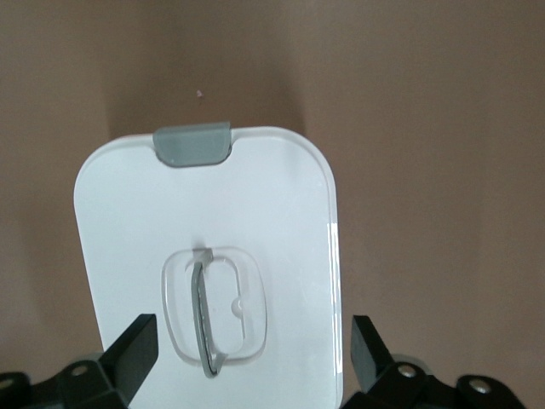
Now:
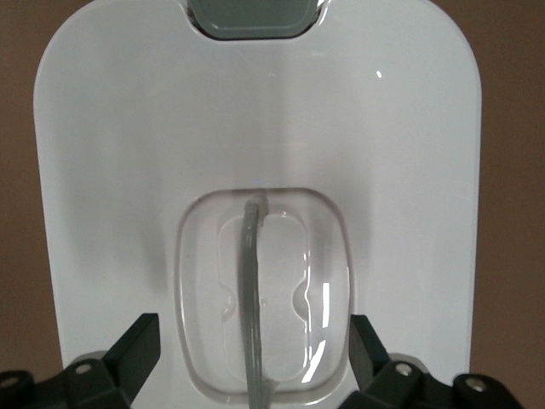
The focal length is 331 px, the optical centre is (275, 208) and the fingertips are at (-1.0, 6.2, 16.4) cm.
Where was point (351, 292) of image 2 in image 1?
[265, 303]
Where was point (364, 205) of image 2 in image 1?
[268, 255]
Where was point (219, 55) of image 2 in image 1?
[176, 176]
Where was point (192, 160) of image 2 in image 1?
[166, 233]
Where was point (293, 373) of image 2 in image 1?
[235, 349]
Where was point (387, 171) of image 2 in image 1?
[279, 235]
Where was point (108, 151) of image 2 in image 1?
[118, 229]
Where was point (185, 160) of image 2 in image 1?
[162, 233]
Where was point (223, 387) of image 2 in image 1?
[195, 357]
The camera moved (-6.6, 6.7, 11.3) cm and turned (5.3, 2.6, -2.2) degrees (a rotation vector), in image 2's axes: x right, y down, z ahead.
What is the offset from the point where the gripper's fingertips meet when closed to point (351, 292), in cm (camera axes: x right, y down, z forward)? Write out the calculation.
Same point in image 1: (265, 303)
Lens distortion: small
Corrected for the turn = (265, 303) rotated by (-5.3, -2.6, 2.2) degrees = (245, 337)
Shift in x = 245 - 351 = -106 px
Pixels from centre = 245 - 275 = -30 px
Depth = (focal length * move right - pixels from centre * move ahead) / shift = (331 * (-6.6) - (-30) * 11.3) / (-106) = (-2184.6 - (-339)) / (-106) = -1845.6 / (-106) = 17.4 cm
Right of the camera = (x - centre x) * depth / focal length = (351 - 275) * 17.4 / 331 = 4.0 cm
Down from the camera = (y - centre y) * depth / focal length = (292 - 208) * 17.4 / 331 = 4.4 cm
From the fingertips = (right, down, depth) - fingertips = (4.0, 4.4, 17.4) - (-1.0, 6.2, 16.4) = (5.0, -1.8, 1.0) cm
Between the fingers? no
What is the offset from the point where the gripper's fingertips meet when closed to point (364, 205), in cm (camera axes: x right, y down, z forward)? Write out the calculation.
Same point in image 1: (268, 255)
Lens distortion: small
Corrected for the turn = (268, 255) rotated by (-5.3, -2.6, 2.2) degrees = (250, 286)
Shift in x = 250 - 364 = -114 px
Pixels from centre = 250 - 275 = -25 px
Depth = (focal length * move right - pixels from centre * move ahead) / shift = (331 * (-6.6) - (-25) * 11.3) / (-114) = (-2184.6 - (-282.5)) / (-114) = -1902.1 / (-114) = 16.7 cm
Right of the camera = (x - centre x) * depth / focal length = (364 - 275) * 16.7 / 331 = 4.5 cm
Down from the camera = (y - centre y) * depth / focal length = (205 - 208) * 16.7 / 331 = -0.2 cm
From the fingertips = (right, down, depth) - fingertips = (4.5, -0.2, 16.7) - (-1.0, 6.2, 16.4) = (5.5, -6.4, 0.3) cm
Between the fingers? no
